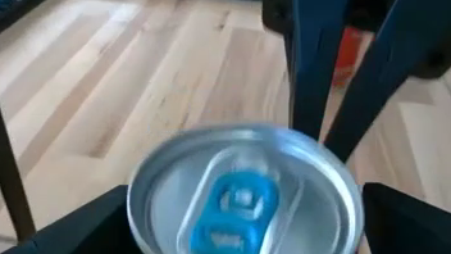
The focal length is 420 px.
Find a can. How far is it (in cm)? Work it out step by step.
Location: (244, 207)
Opposite edges: (136, 241), (359, 241)
Size in the image = 359 - 136 = 223 px
Actual size ≈ 4.7 cm
Distance from the camera = focal length × actual size / size in the image = 420 × 4.7 / 223 = 8.9 cm
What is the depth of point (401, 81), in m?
0.121
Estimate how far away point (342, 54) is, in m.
0.370
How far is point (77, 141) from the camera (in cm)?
31.0
